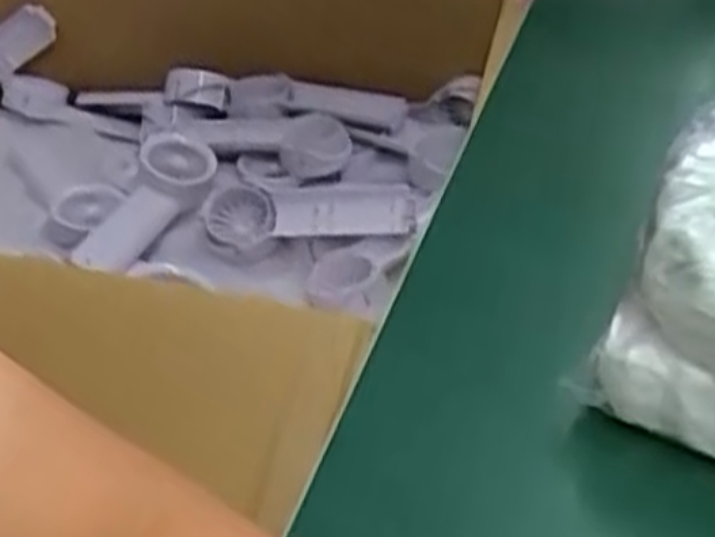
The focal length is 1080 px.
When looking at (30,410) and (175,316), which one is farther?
(175,316)

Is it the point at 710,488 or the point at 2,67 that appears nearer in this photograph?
the point at 710,488

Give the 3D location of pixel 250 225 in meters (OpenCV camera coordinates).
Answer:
(-0.088, -0.035, 0.883)

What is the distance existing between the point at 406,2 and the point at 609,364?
0.463 metres

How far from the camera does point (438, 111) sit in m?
0.936

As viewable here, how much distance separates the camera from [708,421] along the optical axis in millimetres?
431

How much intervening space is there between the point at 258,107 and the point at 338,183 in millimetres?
110

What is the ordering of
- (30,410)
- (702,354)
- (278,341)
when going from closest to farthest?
(30,410), (702,354), (278,341)

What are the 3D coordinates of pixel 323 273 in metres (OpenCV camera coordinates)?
(-0.027, 0.004, 0.868)

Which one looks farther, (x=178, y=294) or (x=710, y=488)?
(x=178, y=294)

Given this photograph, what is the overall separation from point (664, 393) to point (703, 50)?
39.1cm

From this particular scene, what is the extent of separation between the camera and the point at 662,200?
1.434 ft

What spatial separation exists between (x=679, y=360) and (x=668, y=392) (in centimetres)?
1.4

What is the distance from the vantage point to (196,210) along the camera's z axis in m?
0.917

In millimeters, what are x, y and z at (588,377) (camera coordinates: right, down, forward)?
(93, 44, 437)

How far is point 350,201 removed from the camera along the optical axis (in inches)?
34.76

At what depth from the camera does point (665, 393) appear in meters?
0.434

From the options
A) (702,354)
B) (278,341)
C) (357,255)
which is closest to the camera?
(702,354)

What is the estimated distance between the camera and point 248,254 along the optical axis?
2.927 feet

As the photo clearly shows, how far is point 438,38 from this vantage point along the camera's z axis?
0.842 metres

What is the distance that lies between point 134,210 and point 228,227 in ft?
0.257

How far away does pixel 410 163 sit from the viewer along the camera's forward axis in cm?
91.8

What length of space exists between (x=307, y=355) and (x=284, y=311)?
0.025 metres
